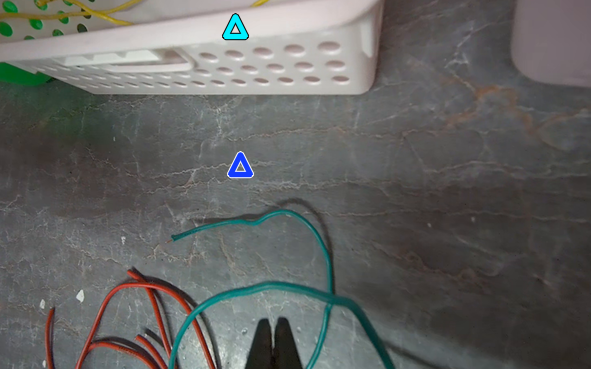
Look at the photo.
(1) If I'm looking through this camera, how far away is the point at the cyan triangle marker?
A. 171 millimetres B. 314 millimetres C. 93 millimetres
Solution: C
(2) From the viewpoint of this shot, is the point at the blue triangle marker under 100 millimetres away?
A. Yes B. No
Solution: B
